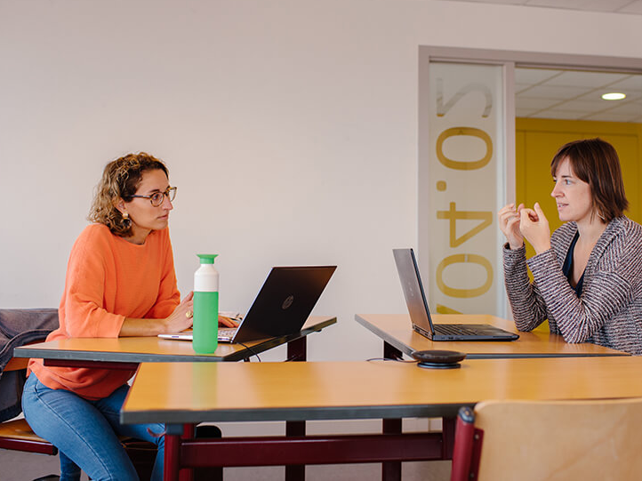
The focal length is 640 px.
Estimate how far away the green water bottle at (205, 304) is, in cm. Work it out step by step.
Edge pixels: (207, 254), (204, 355)
True size ~ 25.3 cm
Size in the image = sqrt((207 - 204)**2 + (355 - 254)**2) = 101 px
Distance from the camera = focal length * true size / size in the image = 640 * 25.3 / 101 = 160.3 cm
